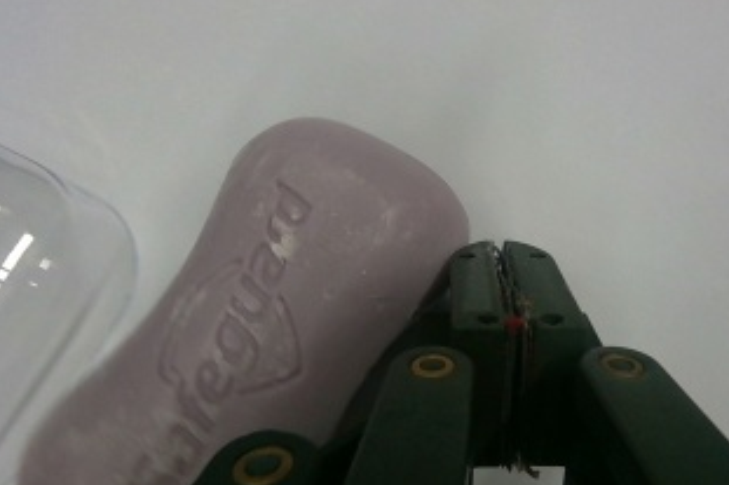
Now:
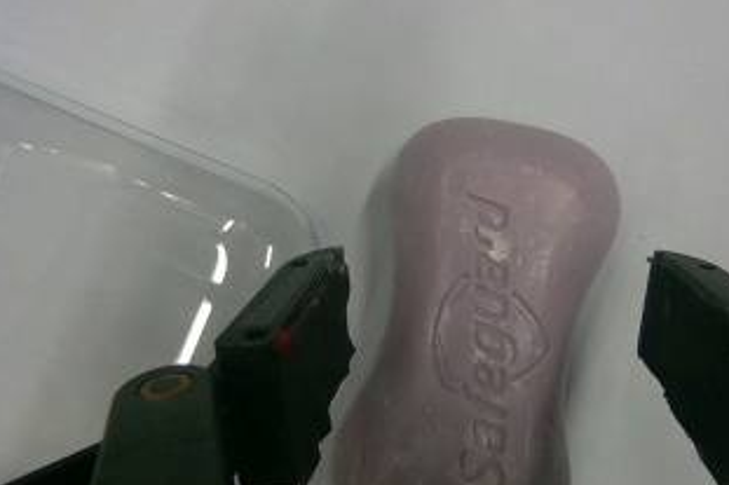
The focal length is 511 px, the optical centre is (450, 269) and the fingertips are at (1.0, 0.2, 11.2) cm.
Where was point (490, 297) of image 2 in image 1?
[253, 293]
